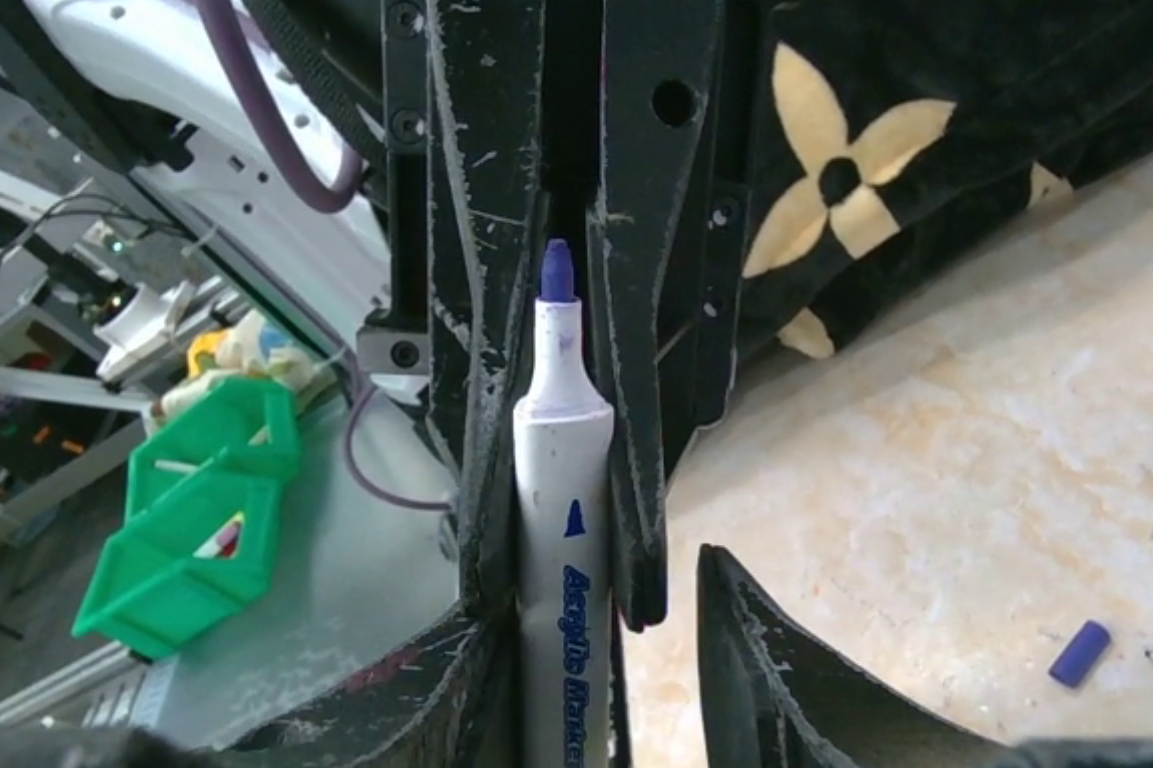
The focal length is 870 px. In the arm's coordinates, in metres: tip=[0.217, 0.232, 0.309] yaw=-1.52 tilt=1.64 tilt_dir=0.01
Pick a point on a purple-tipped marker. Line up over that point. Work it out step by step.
Purple-tipped marker: pixel (556, 267)
Spot straight below the gripper: (619, 564)
Error right in the picture ≈ 0.019 m (measured in the arm's xy plane; from this camera angle, the point appears left of the landing spot)
Error up in the picture ≈ 0.009 m
Picture right, in the arm's axes = (cos(yaw), sin(yaw)) = (cos(-1.52), sin(-1.52)) = (0.051, -0.999)
Picture up, in the arm's axes = (-sin(yaw), cos(yaw)) = (0.999, 0.051)
Move = error right × picture right + error up × picture up = 0.019 × (0.051, -0.999) + 0.009 × (0.999, 0.051) = (0.010, -0.019) m
Target = tip + move = (0.217, 0.232) + (0.010, -0.019) = (0.227, 0.213) m
Length of the move = √(0.010² + (-0.019)²) = 0.021 m
Already lined up (within 0.02 m)? 0.021 ≥ 0.02, so no
